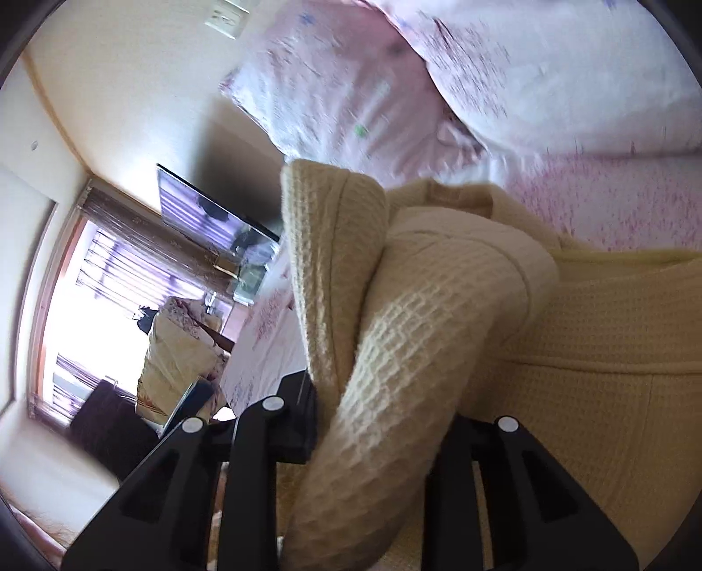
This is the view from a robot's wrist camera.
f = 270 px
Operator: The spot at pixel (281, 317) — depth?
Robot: Estimated at 51.6 cm.
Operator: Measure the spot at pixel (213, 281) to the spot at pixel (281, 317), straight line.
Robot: roughly 223.8 cm
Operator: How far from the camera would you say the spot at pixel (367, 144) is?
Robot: Its depth is about 34.3 cm.
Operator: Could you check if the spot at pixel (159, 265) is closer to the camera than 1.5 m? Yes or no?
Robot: No.
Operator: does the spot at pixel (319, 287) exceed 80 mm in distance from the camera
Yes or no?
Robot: Yes.
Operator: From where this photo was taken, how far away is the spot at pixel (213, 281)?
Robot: That's 240.1 cm.
